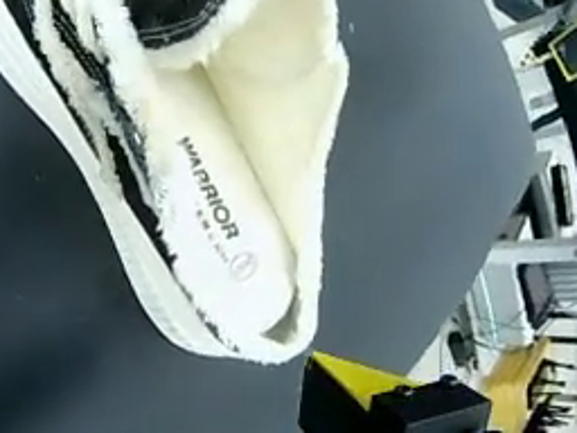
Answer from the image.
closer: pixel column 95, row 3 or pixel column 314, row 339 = Pixel column 95, row 3.
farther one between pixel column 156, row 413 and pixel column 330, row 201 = Pixel column 330, row 201.
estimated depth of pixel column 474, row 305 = 172.5 centimeters.
